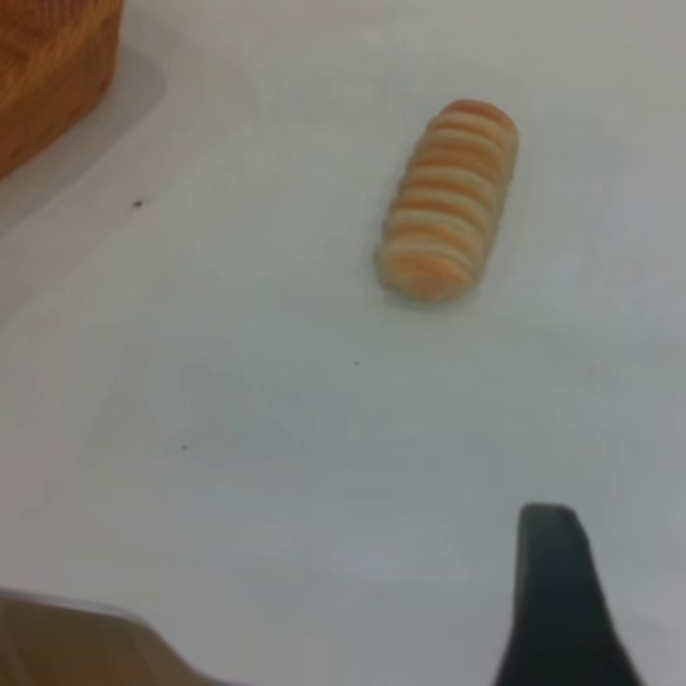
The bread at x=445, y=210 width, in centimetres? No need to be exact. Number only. 6
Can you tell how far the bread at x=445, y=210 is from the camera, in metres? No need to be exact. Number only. 0.49
